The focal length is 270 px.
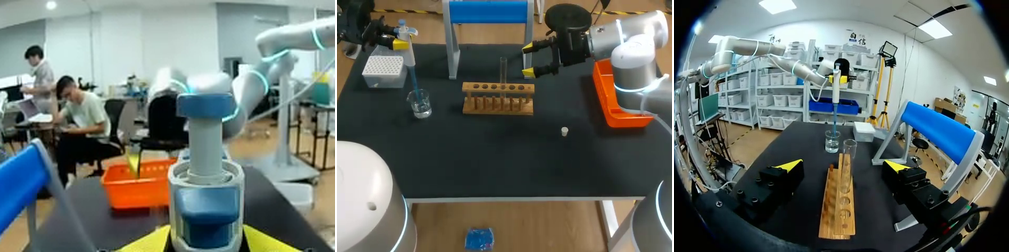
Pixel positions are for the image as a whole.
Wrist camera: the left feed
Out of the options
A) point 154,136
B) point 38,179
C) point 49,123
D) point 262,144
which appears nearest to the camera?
point 38,179

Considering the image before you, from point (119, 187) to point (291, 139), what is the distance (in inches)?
146.94

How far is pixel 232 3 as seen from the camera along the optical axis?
17.223ft

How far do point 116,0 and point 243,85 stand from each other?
4.661 metres

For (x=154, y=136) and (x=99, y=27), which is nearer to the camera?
(x=154, y=136)

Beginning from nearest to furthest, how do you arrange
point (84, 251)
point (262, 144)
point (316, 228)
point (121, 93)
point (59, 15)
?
1. point (84, 251)
2. point (316, 228)
3. point (262, 144)
4. point (121, 93)
5. point (59, 15)

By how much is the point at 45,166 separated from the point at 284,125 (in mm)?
2665

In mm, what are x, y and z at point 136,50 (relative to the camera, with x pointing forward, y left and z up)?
(5281, 635, 1485)

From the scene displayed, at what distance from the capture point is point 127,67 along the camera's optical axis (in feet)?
17.498

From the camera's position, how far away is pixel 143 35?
530.0cm

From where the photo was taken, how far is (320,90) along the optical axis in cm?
257.8

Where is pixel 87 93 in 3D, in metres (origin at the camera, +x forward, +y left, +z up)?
(2.535, 0.768, 0.310)

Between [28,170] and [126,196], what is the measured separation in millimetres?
378

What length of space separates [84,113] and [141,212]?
77.62 inches

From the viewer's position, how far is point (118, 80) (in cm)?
537.1

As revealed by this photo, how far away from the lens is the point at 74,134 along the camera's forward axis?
247.0 cm

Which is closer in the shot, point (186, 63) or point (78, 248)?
point (78, 248)

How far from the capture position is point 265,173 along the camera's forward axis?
100.58 inches

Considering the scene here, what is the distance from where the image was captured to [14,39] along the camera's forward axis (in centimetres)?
533.8

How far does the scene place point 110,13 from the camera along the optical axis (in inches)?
201.63

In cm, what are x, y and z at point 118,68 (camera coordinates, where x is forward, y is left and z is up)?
(533.3, 99.1, 113.3)

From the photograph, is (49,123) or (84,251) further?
(49,123)

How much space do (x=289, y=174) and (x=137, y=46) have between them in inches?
154.08
